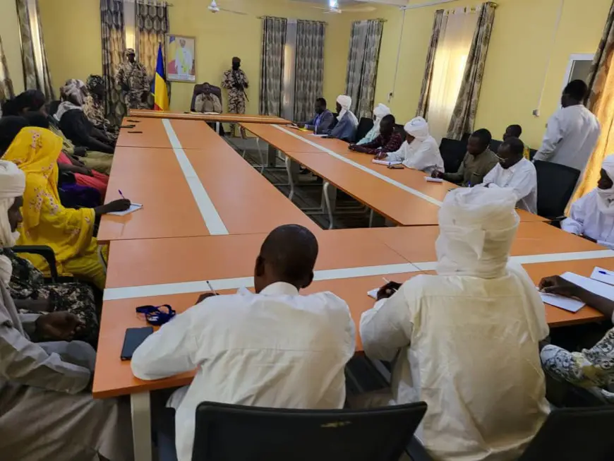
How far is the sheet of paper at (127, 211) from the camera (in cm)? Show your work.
Edges: (108, 213), (142, 206)
Real span: about 18.7 cm
Span in the image = sqrt((142 - 108)^2 + (213 - 206)^2) = 35 px
Focal length: about 440 px
Distance from the camera = focal length * real span / span in the image = 440 * 18.7 / 35 = 235.1 cm
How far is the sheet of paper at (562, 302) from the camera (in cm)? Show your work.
Edges: (539, 294), (581, 308)
Real span: about 17.6 cm
Span in the image = sqrt((581 - 539)^2 + (308 - 294)^2) = 44 px
Distance from the camera = focal length * real span / span in the image = 440 * 17.6 / 44 = 176.0 cm
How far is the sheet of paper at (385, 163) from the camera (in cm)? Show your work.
Edges: (372, 161), (403, 165)
Real span: about 30.0 cm
Span in the image = sqrt((403 - 372)^2 + (165 - 161)^2) = 31 px
Distance from the camera = focal length * real span / span in the image = 440 * 30.0 / 31 = 425.8 cm
